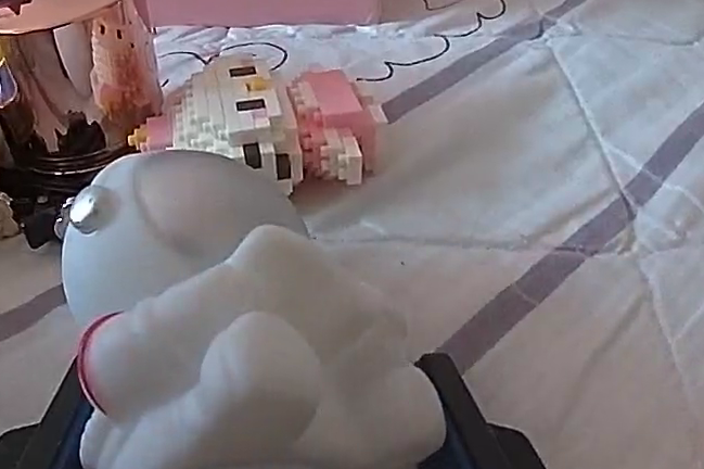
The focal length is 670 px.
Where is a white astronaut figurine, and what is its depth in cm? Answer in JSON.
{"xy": [255, 384], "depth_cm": 7.5}
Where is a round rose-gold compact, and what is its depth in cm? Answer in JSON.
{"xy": [67, 27], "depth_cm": 14.2}
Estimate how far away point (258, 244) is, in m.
0.087
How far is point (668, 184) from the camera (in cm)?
14.4
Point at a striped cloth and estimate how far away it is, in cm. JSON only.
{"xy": [604, 208], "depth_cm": 14.0}
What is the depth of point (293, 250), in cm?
8.7
